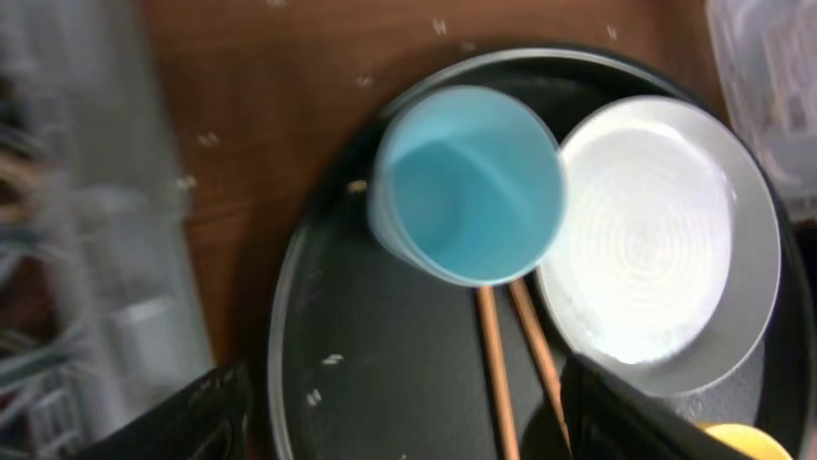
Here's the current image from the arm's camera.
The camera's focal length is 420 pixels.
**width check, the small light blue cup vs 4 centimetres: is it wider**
Yes.

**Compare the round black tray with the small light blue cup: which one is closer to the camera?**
small light blue cup

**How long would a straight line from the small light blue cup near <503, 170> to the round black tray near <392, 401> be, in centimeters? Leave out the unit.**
13.9

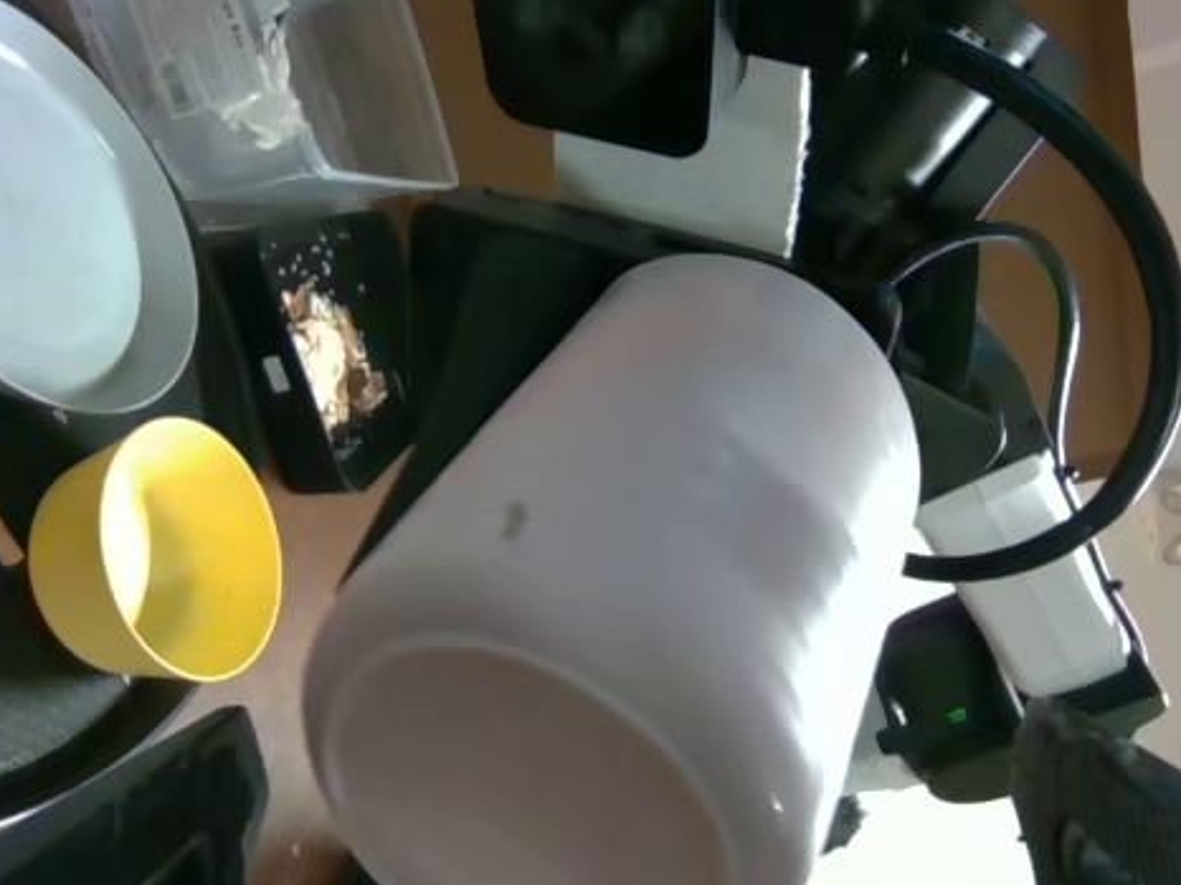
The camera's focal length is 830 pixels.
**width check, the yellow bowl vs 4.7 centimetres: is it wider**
Yes.

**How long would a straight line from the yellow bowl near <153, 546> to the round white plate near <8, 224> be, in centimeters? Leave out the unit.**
15.7

